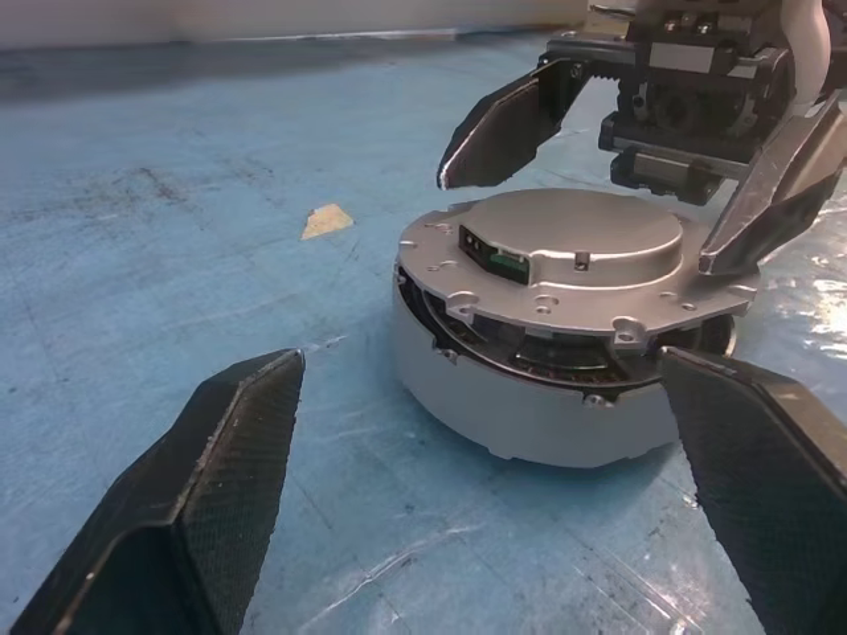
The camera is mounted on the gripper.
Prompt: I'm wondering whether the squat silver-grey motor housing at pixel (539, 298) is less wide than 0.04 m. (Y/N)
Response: N.

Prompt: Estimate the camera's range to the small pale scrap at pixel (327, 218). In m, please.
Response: I'd estimate 0.250 m.

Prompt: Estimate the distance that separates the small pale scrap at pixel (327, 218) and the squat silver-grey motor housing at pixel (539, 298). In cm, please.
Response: I'd say 15.7 cm.

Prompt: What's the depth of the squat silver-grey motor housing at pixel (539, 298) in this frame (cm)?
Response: Maybe 11.8 cm.

